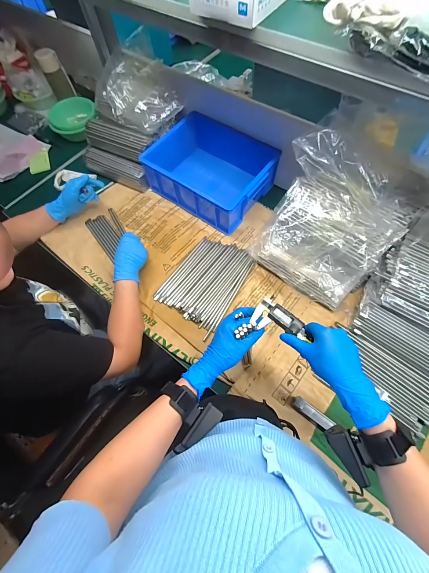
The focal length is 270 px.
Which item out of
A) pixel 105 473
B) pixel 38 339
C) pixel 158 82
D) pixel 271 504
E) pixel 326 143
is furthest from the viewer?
pixel 158 82

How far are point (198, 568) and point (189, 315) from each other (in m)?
0.54

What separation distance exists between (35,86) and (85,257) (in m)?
0.86

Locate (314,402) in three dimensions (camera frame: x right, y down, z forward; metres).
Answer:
(0.222, 0.258, 0.595)

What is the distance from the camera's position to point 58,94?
1.02m

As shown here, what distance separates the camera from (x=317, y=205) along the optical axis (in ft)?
2.02

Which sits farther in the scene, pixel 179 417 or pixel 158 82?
pixel 158 82

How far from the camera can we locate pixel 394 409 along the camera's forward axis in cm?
58.5

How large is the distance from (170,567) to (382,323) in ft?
2.04

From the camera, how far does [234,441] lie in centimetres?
38.0

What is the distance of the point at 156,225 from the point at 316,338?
0.60m

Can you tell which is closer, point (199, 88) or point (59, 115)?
point (199, 88)

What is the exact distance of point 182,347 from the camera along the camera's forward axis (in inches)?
26.02

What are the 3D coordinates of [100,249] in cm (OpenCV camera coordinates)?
(-34.0, -11.1, 79.7)

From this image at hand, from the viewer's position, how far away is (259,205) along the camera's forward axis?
2.693 feet

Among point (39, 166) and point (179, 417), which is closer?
point (179, 417)

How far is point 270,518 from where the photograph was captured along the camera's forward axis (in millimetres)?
186

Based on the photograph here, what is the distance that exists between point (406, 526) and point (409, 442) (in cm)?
9.0

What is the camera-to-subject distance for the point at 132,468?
0.32 m

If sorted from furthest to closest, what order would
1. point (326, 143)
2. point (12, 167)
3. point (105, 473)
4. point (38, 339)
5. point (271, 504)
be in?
point (12, 167) → point (38, 339) → point (326, 143) → point (105, 473) → point (271, 504)

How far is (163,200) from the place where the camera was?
86.0 centimetres

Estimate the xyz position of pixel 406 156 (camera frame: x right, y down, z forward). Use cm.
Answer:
(38.7, -26.2, 53.8)

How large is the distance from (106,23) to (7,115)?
59.7 cm
